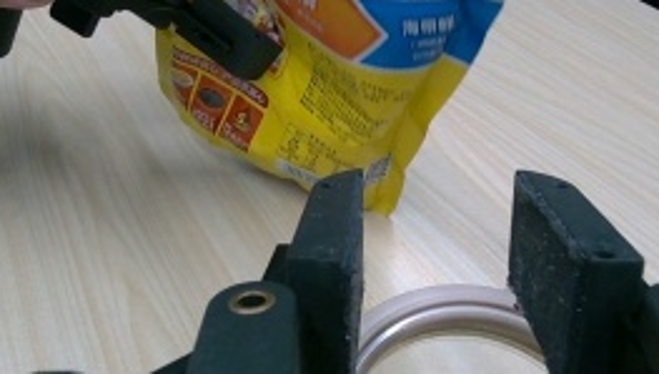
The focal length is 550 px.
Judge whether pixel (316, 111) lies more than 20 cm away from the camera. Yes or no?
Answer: Yes
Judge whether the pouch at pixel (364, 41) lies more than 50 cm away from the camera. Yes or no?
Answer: No
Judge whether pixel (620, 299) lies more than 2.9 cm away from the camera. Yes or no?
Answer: Yes
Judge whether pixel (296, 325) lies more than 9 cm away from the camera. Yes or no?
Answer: No
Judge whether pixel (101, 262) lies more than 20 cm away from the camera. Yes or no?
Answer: Yes
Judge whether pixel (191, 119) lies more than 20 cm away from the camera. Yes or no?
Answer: Yes
